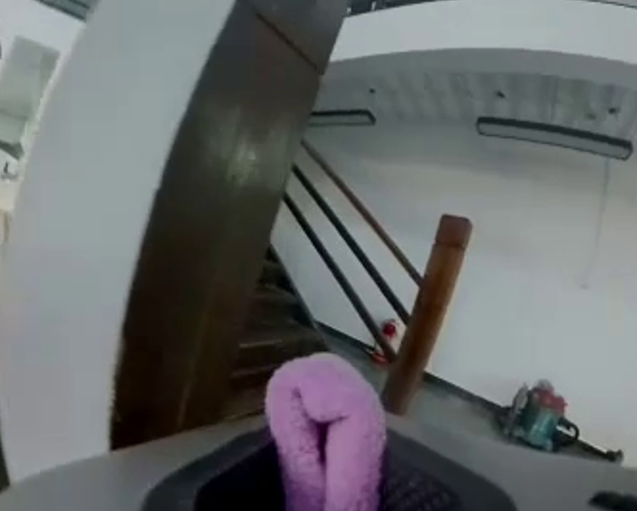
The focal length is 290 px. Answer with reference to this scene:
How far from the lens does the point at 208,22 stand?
8.04 inches

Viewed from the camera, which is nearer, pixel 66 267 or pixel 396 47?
pixel 66 267

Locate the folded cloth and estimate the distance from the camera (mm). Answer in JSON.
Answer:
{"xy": [330, 494], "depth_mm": 70}

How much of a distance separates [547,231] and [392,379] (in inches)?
74.10

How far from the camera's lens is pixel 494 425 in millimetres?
1822

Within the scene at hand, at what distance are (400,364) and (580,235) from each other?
77.00 inches

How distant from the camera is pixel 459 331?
2.334 m

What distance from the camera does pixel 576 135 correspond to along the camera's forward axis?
5.025ft

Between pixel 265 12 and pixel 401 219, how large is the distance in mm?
2661

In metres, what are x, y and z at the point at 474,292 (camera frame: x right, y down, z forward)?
(1.354, 0.314, 2.309)

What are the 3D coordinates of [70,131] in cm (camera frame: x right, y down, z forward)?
(-17.2, -8.9, 15.8)

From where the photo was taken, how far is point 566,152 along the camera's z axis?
6.504 ft

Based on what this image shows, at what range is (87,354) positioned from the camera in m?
0.196

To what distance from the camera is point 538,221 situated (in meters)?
2.087

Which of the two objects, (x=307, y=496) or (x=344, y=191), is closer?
(x=307, y=496)

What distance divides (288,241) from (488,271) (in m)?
2.188

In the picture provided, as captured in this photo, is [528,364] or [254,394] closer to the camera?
[254,394]

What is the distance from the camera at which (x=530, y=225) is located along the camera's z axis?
2.120 m
